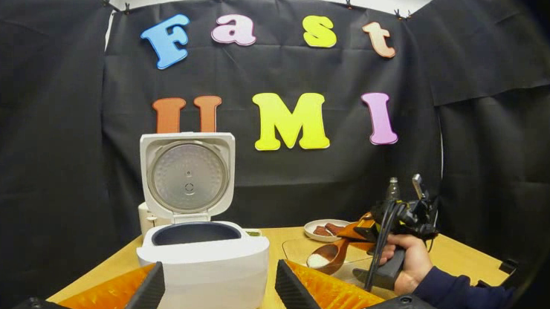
(1) Give the depth of point (239,99) relative to the camera. In cm, please.
Solution: 101.4 centimetres
(2) If you stretched a string from point (31,111) straight to point (239,99), how long would it be? In cm, please.
Solution: 87.7 centimetres
(3) Less than 230 centimetres from the camera: is that where point (223,49) is? Yes or no?
Solution: yes
(4) dist point (85,98) to point (122,117)? In cm, please.
Solution: 21.1 centimetres
(5) Is point (31,111) more remote from the camera than point (396,141)? Yes or no?
Solution: no
